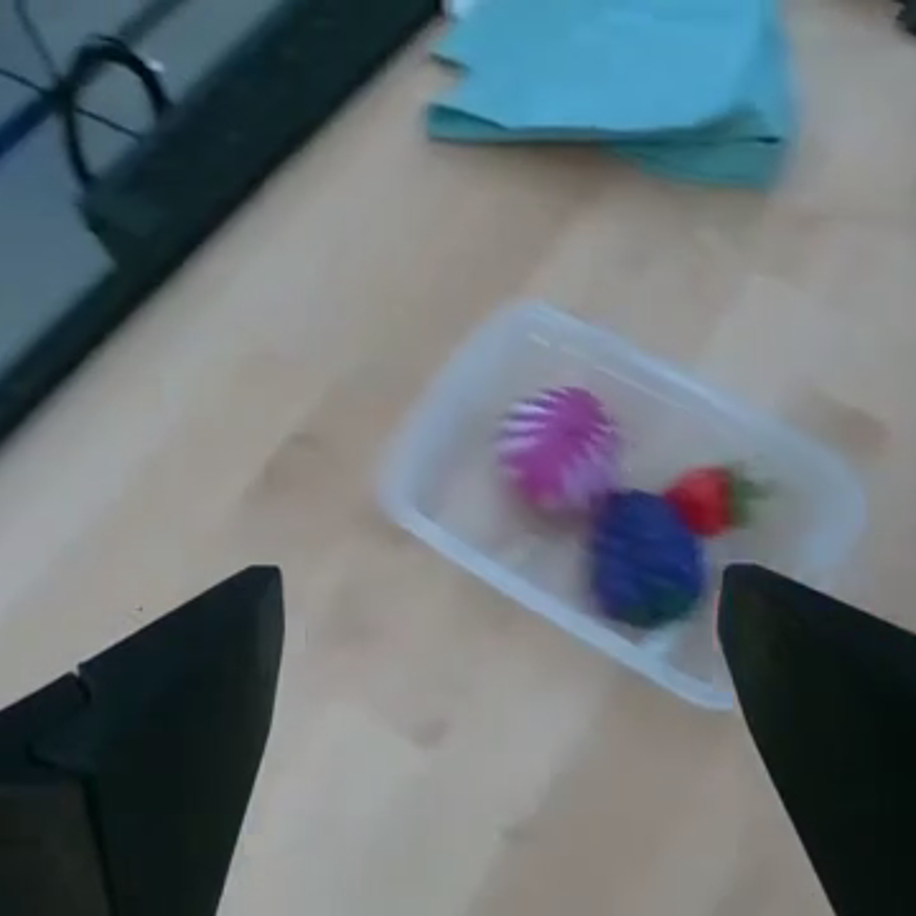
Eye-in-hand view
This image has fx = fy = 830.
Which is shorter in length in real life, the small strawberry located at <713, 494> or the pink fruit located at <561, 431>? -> The small strawberry
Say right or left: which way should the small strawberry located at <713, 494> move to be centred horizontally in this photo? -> Left
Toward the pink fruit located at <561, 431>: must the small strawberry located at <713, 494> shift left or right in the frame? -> Left
